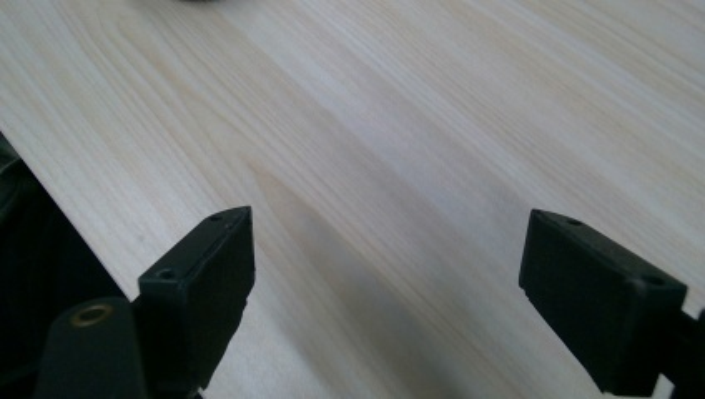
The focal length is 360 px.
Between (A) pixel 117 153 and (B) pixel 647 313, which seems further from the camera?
(A) pixel 117 153

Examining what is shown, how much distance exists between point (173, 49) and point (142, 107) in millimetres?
31

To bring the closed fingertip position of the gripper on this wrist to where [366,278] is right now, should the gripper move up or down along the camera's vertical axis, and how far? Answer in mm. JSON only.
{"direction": "down", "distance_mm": 23}

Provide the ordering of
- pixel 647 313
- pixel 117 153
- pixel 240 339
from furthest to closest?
pixel 117 153, pixel 240 339, pixel 647 313

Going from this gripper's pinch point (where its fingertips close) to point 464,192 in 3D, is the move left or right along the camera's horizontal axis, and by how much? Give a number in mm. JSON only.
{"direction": "right", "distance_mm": 35}

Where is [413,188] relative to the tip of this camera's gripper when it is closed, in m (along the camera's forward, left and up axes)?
(0.030, -0.015, 0.011)

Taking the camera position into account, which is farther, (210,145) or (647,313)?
(210,145)

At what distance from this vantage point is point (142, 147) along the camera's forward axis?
151mm

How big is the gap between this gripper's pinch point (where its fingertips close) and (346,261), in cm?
3.1

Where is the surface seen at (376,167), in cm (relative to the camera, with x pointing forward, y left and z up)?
(14.5, -1.0, 1.3)

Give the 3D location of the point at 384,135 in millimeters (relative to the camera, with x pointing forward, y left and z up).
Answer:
(149, -14, 26)

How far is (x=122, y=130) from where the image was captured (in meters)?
0.154

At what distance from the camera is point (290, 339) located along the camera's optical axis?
130 millimetres

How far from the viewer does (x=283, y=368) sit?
0.418ft

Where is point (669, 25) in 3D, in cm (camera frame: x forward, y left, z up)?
(15.6, -13.7, 7.5)

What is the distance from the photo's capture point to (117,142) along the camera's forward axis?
15.3cm

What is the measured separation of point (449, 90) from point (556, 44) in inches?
2.07

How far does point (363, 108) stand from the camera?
0.499ft

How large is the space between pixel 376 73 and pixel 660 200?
0.399ft

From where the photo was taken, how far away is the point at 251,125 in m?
0.152

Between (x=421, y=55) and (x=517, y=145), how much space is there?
2.22 inches

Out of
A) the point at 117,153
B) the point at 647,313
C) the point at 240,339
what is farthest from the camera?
the point at 117,153

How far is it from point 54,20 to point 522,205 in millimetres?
226

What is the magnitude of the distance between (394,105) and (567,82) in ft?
0.241

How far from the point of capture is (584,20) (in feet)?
0.520

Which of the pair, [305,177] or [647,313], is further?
[305,177]

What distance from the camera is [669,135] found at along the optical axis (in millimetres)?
143
